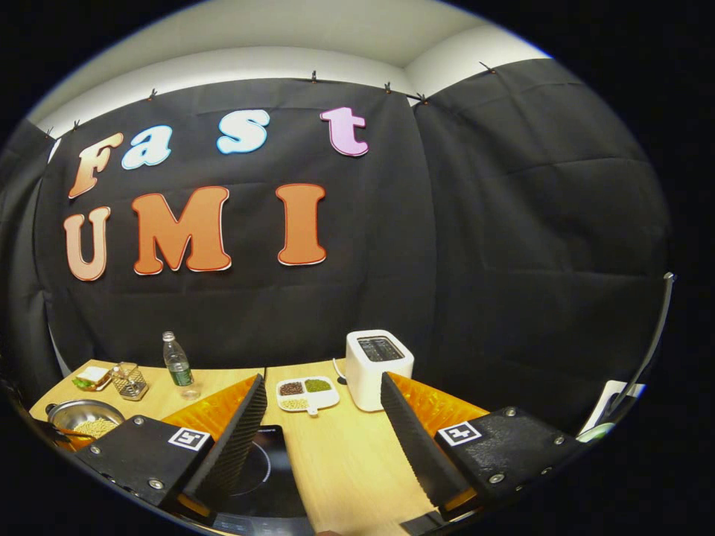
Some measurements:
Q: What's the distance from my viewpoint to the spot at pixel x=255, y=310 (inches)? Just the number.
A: 29.6
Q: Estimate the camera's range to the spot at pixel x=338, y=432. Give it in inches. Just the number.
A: 15.6
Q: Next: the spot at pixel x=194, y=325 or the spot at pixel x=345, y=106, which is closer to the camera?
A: spot at pixel x=194, y=325
